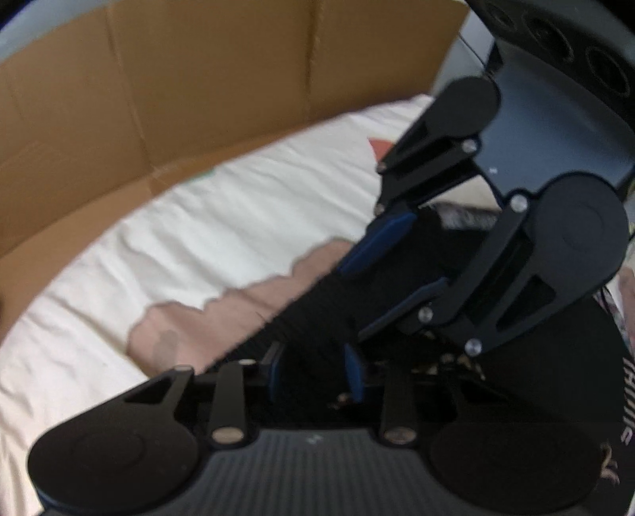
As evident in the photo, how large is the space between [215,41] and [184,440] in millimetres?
331

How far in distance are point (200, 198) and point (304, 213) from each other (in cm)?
8.6

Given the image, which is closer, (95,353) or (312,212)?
(95,353)

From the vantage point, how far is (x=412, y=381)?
0.09 m

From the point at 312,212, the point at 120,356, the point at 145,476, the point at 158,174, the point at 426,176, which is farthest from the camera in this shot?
the point at 158,174

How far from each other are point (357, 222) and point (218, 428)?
0.609ft

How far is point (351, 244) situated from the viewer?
0.21m

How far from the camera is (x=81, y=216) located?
24.5 cm

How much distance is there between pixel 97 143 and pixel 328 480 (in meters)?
0.34

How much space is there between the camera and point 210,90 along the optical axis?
0.27 metres

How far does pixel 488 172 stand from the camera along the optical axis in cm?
9.1

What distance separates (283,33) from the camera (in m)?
0.24

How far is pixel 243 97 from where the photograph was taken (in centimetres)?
29.3

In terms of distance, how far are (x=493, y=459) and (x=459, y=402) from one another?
0.082 ft

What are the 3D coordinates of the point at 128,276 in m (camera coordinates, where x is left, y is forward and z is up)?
(0.133, 0.182, 0.003)

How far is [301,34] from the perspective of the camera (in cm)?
24.8

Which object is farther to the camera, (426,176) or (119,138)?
(119,138)

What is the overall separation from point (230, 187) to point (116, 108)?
160 mm

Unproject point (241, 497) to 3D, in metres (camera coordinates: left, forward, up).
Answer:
(0.013, 0.040, -0.038)

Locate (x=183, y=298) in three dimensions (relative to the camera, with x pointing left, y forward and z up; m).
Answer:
(0.086, 0.181, -0.012)

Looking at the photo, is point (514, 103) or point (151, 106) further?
point (151, 106)

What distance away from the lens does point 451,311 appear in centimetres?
10.2

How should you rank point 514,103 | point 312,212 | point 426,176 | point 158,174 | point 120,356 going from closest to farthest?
point 514,103, point 426,176, point 120,356, point 312,212, point 158,174
